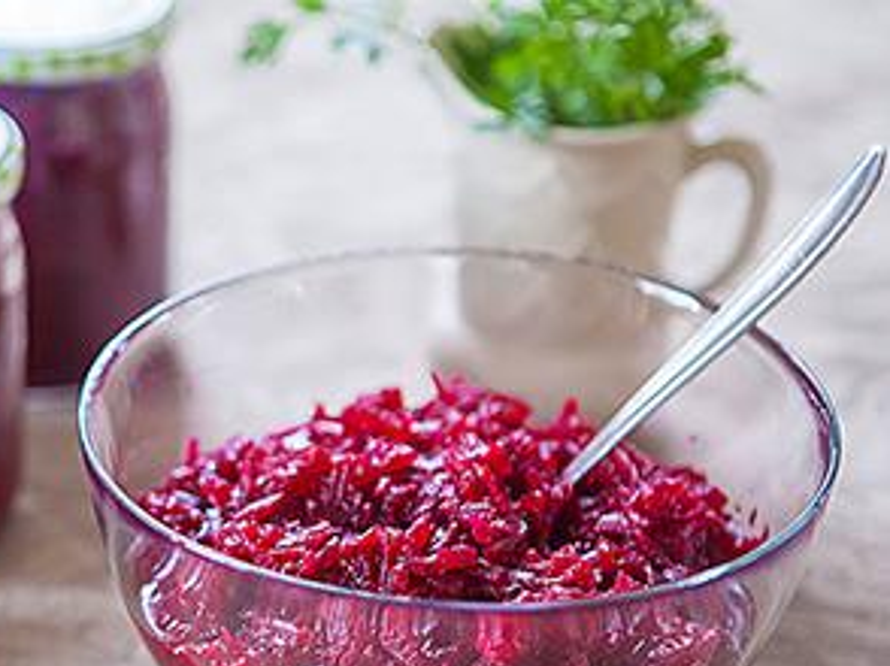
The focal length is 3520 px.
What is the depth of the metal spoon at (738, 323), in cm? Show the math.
Edge pixels: (889, 151), (567, 488)
Actual size across the line of sight ≈ 11.0 cm
Size in pixels = sqrt((889 - 567)^2 + (488 - 151)^2) = 466 px
Depth = focal length * actual size / size in pixels = 3520 * 11.0 / 466 = 83.1 cm
